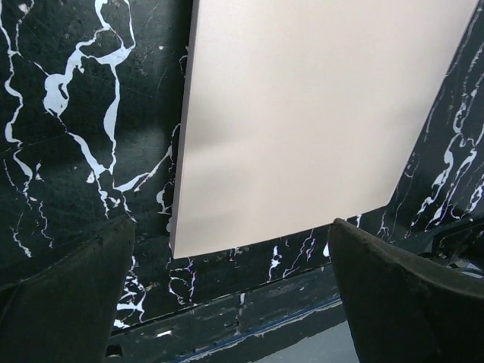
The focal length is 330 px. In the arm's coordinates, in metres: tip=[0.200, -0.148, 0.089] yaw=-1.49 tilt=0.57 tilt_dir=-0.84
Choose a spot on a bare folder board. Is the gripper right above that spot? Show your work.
Bare folder board: at (315, 71)
Going straight down, the gripper lands at: (178, 159)
Gap right in the picture ≈ 0.101 m
Gap up in the picture ≈ 0.043 m
Picture right, in the arm's axes = (cos(yaw), sin(yaw)) = (cos(-1.49), sin(-1.49)) = (0.081, -0.997)
Picture up, in the arm's axes = (-sin(yaw), cos(yaw)) = (0.997, 0.081)
Move = gap right · picture right + gap up · picture up = 0.101 · (0.081, -0.997) + 0.043 · (0.997, 0.081) = (0.051, -0.097) m
New position = tip + move = (0.200, -0.148) + (0.051, -0.097) = (0.251, -0.245) m
Length of the move = √(0.051² + (-0.097)²) = 0.110 m
Lined up (within 0.02 m)? 0.110 ≥ 0.02, so no
